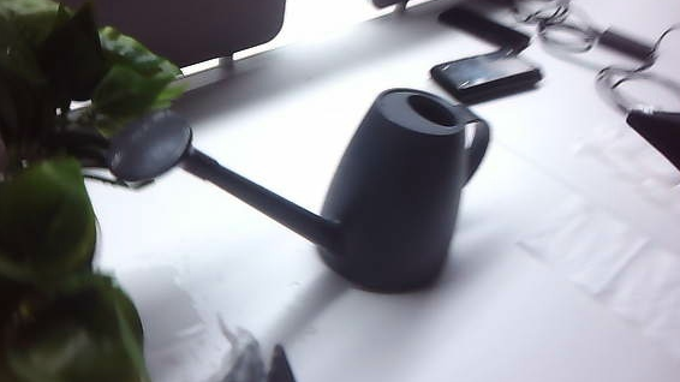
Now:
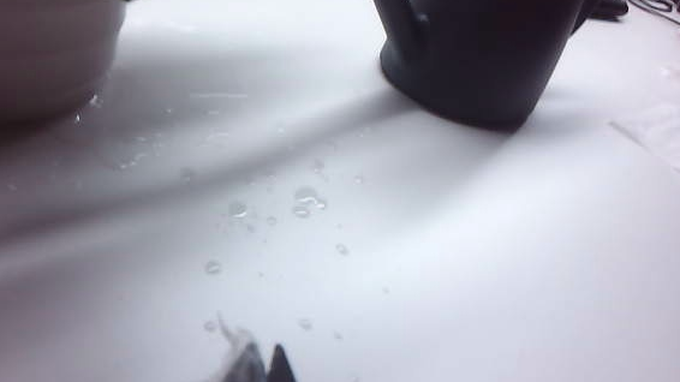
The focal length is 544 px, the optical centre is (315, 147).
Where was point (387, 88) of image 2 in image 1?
[325, 269]
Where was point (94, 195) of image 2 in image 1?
out of view
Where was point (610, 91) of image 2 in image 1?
[522, 196]
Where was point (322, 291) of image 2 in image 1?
out of view
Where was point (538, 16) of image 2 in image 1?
[427, 213]
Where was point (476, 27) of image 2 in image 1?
[380, 228]
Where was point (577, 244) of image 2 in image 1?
out of view
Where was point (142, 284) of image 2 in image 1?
out of view
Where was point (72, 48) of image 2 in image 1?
hidden
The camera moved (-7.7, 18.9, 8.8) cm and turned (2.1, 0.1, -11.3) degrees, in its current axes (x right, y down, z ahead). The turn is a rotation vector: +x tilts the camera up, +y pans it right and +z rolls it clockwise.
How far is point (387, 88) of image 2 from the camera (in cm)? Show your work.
Match in image 1: (325, 269)
Lens distortion: small
Without the rotation = (325, 269) rotated by (-2.1, -0.1, 11.3) degrees = (298, 289)
Parallax in y = 289 - 88 = 201 px
Pixels from centre = 289 - 147 = 142 px
Depth = (focal length * move down - pixels from centre * move ahead) / parallax = (544 * 18.9 - 142 * 8.8) / 201 = (10281.6 - 1249.6) / 201 = 9032 / 201 = 44.9 cm
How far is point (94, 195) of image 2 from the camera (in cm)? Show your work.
Match in image 1: out of view, so can't triangulate
Depth by eye ~ 27.8 cm
